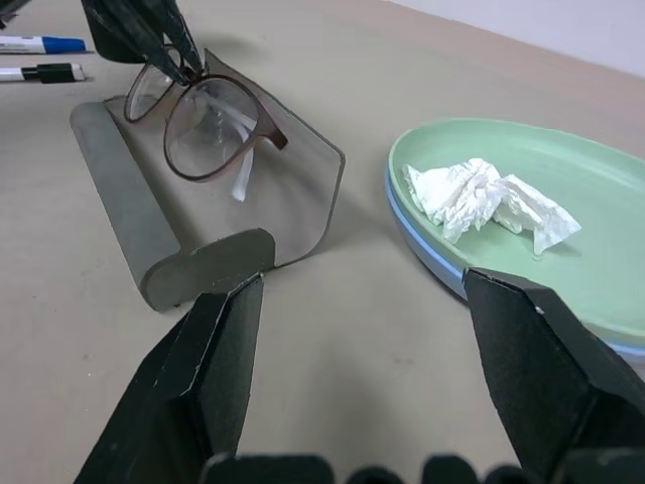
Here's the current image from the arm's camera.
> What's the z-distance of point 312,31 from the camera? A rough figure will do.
50 centimetres
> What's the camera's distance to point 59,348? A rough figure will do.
14 centimetres
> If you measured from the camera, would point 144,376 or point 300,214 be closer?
point 144,376
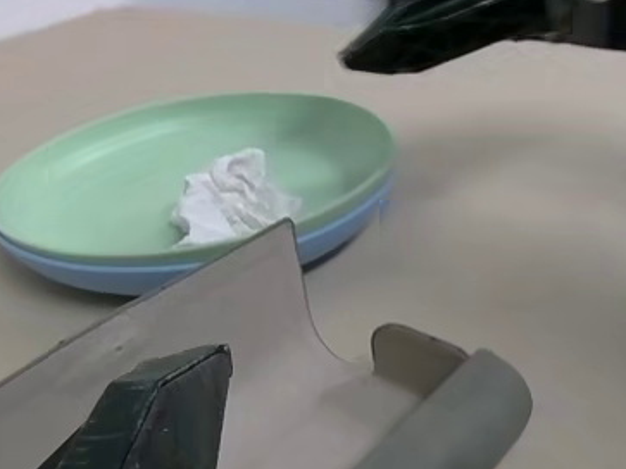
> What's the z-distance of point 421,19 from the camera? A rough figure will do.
23 centimetres
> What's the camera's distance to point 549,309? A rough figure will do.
25 centimetres
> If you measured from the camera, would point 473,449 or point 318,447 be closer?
point 473,449
